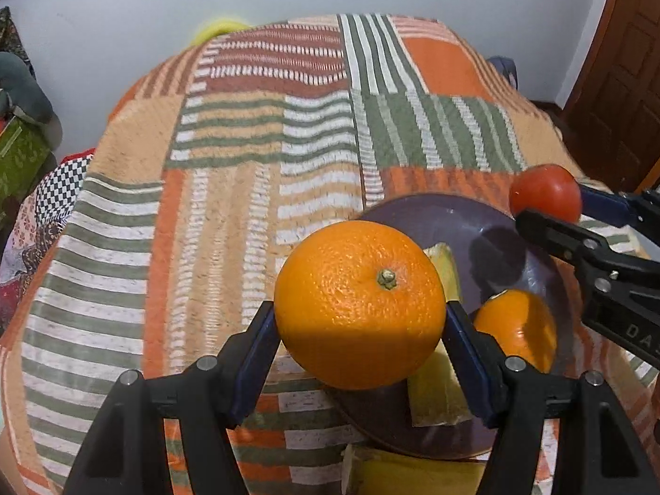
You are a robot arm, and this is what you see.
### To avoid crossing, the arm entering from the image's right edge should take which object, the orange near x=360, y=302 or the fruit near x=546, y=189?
The fruit.

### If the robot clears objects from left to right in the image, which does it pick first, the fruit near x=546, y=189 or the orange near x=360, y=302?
The orange.

